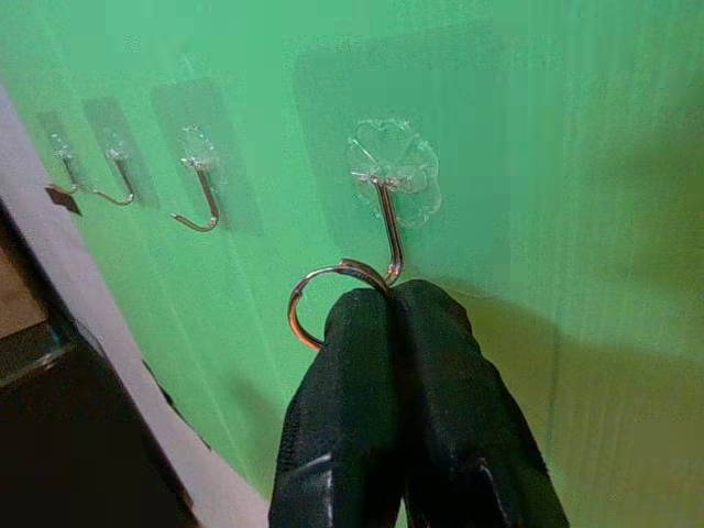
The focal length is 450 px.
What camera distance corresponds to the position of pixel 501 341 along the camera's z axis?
98 mm

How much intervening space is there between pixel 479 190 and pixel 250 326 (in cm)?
13.7

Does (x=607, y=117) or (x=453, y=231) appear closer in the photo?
(x=607, y=117)

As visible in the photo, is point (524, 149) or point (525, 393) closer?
point (524, 149)

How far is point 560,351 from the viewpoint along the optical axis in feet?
0.291

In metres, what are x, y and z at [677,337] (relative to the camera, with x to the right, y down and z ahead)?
(0.054, 0.013, 0.072)

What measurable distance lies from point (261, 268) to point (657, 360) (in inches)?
4.80

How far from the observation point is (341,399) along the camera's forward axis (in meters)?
0.064

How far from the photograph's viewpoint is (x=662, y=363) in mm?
76

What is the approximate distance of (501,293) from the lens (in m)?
0.092

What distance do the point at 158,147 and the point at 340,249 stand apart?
0.332 feet

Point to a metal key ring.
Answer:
(317, 287)

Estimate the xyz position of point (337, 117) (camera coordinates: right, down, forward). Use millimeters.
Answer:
(-3, -33, 101)

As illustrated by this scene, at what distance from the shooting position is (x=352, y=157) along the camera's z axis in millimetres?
104

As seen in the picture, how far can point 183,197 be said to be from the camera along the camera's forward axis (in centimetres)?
18.3

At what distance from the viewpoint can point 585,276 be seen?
78mm

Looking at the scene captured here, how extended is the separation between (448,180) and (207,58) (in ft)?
0.273

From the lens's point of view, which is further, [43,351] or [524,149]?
[43,351]
